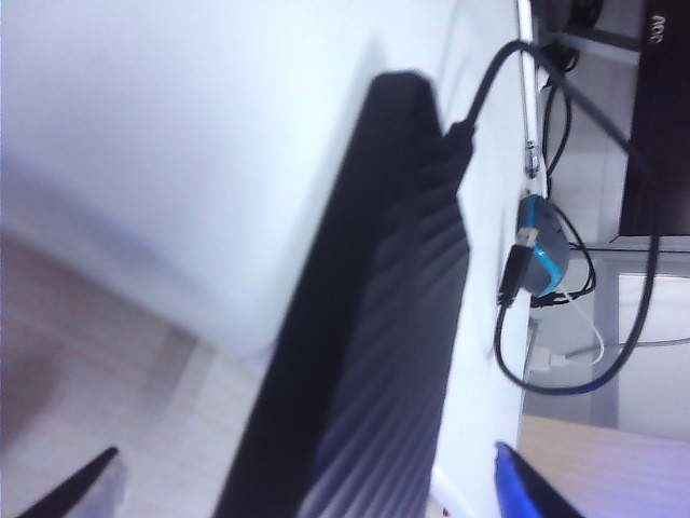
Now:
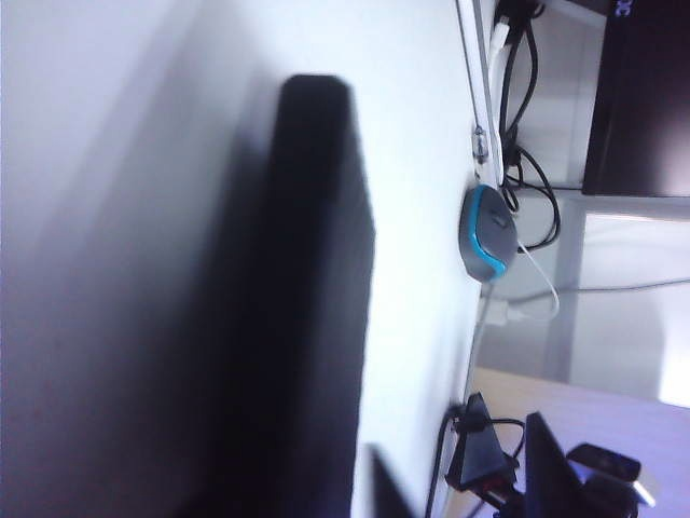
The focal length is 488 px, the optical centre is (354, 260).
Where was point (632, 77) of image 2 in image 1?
[658, 115]
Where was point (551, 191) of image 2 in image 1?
[584, 248]
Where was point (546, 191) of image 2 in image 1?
[579, 248]
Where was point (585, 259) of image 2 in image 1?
[621, 316]
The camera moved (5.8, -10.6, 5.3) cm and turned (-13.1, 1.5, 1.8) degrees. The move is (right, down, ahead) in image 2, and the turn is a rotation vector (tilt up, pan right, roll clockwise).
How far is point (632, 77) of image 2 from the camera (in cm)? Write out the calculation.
Same point in image 1: (658, 115)
Lens distortion: small
Without the rotation = (658, 115) rotated by (13.1, -1.5, -1.8) degrees = (664, -25)
Shift in y = -25 - 77 = -102 px
Pixels from centre = -25 - 260 = -285 px
Depth = (focal length * move down - pixels from centre * move ahead) / shift = (488 * (-10.6) - (-285) * 5.3) / (-102) = (-5172.8 - (-1510.5)) / (-102) = -3662.3 / (-102) = 35.9 cm
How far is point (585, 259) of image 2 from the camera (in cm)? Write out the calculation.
Same point in image 1: (621, 316)
Lens distortion: small
Without the rotation = (621, 316) rotated by (13.1, -1.5, -1.8) degrees = (605, 196)
Shift in y = 196 - 259 = -63 px
Pixels from centre = 196 - 260 = -64 px
Depth = (focal length * move down - pixels from centre * move ahead) / shift = (488 * (-10.6) - (-64) * 5.3) / (-63) = (-5172.8 - (-339.2)) / (-63) = -4833.6 / (-63) = 76.7 cm
